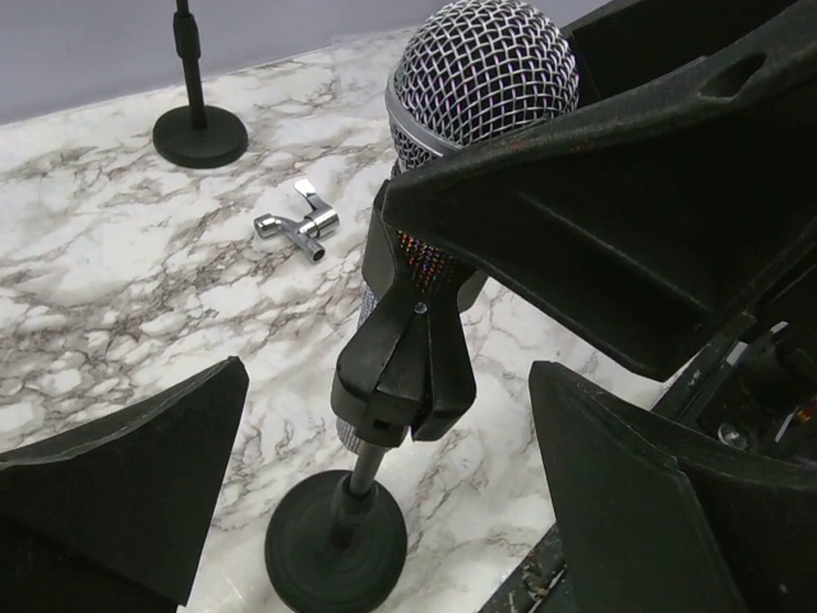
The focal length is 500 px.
1. right or left: where does the glittery silver microphone have to go to get to the stand at (336, 548)?
left
2. Hey, if I nudge the gripper 2.1 inches forward, are the fingertips going to end up past the stand at (336, 548)? True or false?
true
3. From the stand at (336, 548), which vertical direction in the image leads to the glittery silver microphone? Say up or down.
up
4. Does the stand at (336, 548) have to move farther from or closer to the camera to get to the glittery silver microphone?
closer
